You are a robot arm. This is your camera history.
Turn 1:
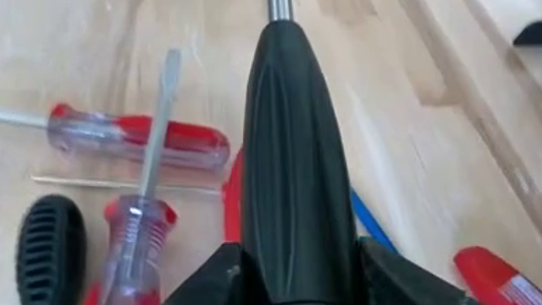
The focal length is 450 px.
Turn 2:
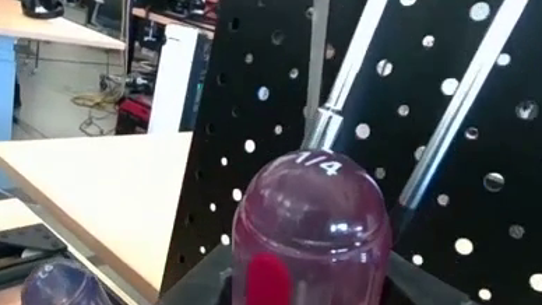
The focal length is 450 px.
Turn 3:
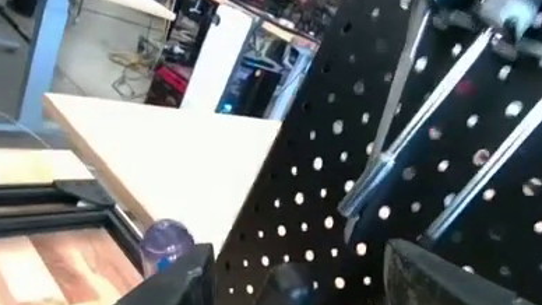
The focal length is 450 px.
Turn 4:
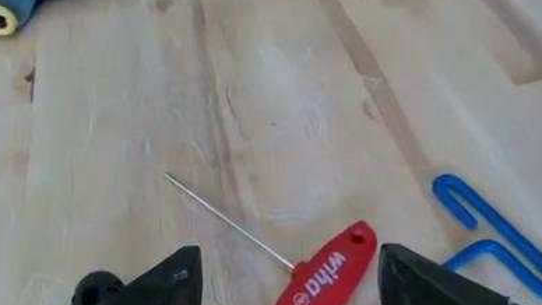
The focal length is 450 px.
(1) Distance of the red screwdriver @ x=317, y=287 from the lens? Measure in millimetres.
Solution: 201
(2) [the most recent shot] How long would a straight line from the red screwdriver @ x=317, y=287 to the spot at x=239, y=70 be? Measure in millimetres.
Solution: 169
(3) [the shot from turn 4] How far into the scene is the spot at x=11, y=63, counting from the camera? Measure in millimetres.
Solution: 339
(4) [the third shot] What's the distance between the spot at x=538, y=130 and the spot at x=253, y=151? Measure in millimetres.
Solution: 875
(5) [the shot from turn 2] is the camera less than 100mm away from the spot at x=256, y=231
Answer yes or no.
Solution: Yes.
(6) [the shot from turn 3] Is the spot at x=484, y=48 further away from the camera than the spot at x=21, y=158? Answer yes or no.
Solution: No.
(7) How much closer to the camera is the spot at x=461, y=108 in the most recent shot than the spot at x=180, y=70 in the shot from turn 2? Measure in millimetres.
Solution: 1521
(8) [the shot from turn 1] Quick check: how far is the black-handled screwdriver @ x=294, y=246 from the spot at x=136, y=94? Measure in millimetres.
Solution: 211
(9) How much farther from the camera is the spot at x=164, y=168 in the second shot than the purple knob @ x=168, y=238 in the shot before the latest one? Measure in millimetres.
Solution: 662
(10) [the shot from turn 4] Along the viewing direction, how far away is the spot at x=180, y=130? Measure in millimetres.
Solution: 285
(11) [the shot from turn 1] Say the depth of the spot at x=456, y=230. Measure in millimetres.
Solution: 227
